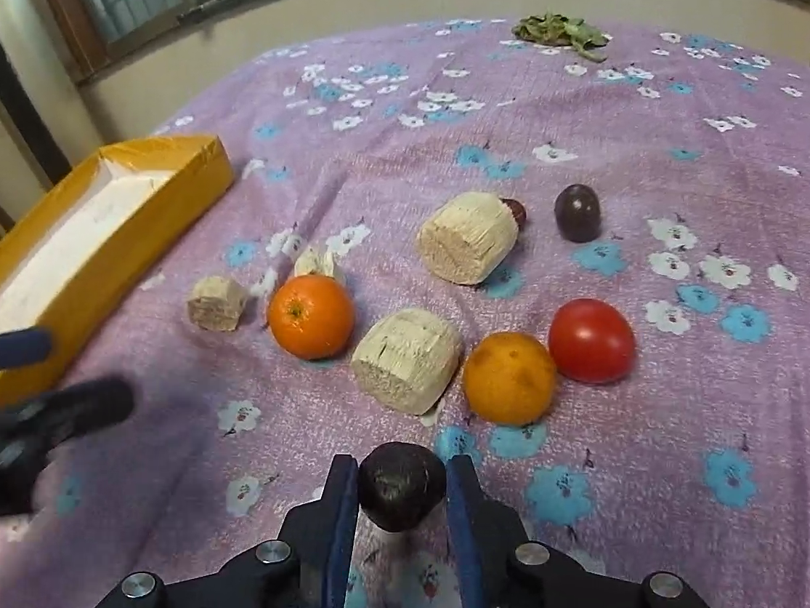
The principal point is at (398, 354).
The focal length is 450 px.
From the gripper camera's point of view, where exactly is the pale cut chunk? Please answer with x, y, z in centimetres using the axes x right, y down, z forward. (0.3, 0.3, 14.6)
